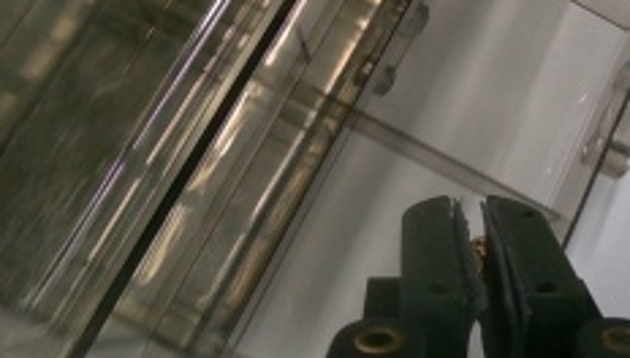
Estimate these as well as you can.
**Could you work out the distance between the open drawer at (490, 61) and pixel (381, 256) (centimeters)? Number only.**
8.3

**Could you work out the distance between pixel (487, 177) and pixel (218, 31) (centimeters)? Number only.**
12.0

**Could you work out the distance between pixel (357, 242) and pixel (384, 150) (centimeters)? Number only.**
3.4

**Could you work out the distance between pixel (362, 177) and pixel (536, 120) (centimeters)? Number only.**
6.7

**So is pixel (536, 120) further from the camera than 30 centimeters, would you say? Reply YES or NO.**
NO.

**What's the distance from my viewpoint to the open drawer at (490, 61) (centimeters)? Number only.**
21.4

